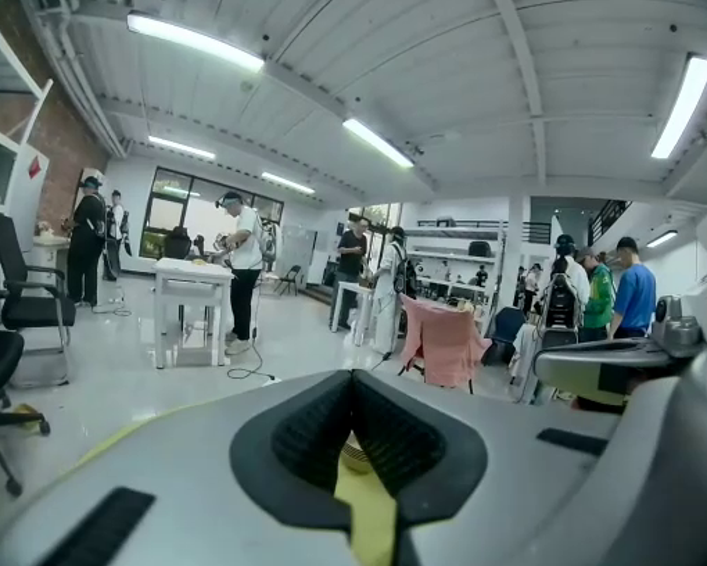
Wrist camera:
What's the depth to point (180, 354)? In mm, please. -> 1568 millimeters
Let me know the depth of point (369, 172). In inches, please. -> 158.1 inches
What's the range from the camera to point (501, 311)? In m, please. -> 2.855 meters
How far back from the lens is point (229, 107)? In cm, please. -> 216.7 centimeters
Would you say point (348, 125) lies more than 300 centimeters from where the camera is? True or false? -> false
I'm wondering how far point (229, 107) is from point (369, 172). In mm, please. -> 2834 millimeters
